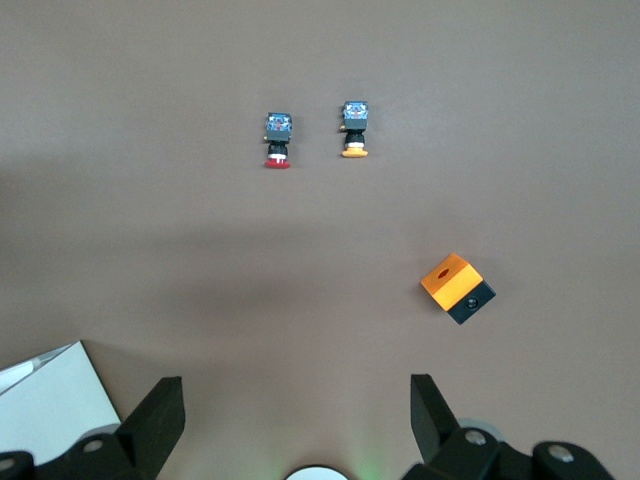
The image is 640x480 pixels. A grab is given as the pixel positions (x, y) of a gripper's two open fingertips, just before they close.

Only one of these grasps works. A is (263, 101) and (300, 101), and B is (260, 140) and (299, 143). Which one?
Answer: B

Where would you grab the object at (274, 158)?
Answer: [[262, 140], [298, 143]]

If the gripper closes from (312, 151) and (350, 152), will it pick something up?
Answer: No

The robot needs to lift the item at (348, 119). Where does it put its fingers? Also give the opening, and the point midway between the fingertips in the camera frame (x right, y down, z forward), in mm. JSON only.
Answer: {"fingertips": [[333, 131], [371, 130]], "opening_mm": 57, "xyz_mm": [46, -168, 586]}

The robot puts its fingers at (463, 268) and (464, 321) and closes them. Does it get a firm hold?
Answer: No

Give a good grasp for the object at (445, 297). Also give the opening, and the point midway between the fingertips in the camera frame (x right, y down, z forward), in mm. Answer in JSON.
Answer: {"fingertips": [[435, 308], [480, 269]], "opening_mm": 90, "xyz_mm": [207, 73, 593]}

